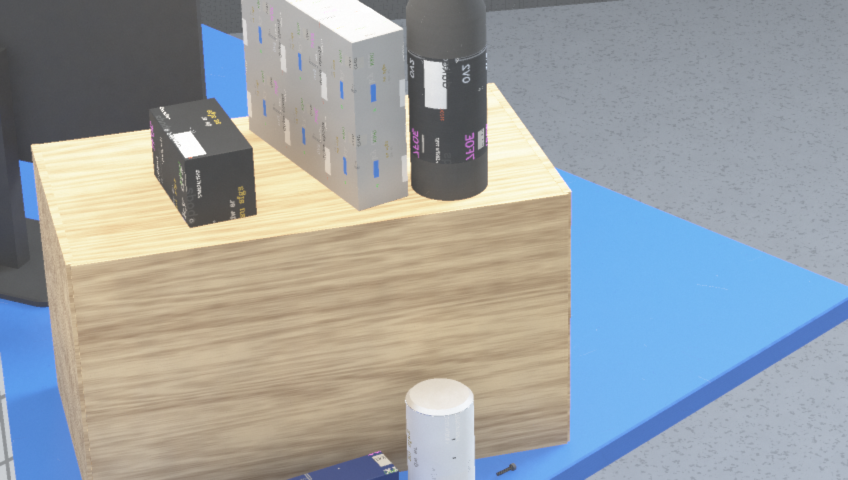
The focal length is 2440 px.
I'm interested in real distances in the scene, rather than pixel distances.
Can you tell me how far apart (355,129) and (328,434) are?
322 millimetres

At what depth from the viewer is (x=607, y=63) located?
526.1 centimetres

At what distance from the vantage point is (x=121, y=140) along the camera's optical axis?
8.209 ft

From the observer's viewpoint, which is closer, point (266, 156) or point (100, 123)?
point (266, 156)

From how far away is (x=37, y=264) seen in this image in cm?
285.5

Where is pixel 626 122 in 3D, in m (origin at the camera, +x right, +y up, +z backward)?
(0.415, 0.241, -4.998)

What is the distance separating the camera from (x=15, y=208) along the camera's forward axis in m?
2.817

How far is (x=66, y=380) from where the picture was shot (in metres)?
2.485

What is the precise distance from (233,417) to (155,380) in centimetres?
9.2

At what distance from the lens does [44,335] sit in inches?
107.43

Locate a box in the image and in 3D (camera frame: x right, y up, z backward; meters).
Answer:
(203,162), at (-0.208, 0.073, -2.301)

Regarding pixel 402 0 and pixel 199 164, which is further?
pixel 402 0

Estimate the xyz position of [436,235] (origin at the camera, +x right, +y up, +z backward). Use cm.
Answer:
(1.2, 0.4, -235.5)

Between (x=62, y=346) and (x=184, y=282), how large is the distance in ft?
0.742

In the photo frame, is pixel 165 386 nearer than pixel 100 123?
Yes

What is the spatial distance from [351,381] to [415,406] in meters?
0.085

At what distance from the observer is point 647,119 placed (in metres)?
5.009

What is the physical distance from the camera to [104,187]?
2.408 m
